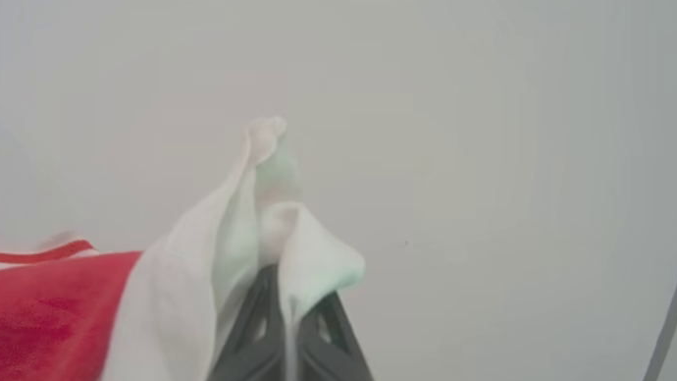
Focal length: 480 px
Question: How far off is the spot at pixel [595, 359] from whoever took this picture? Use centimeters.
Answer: The spot at pixel [595, 359] sits about 44.6 cm away.

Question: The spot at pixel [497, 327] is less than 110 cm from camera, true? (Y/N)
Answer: Y

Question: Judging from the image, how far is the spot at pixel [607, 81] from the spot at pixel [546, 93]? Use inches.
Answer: ~1.8 in

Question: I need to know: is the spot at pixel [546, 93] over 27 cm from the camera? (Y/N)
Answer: Y

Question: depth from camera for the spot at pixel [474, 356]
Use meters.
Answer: About 0.426 m.

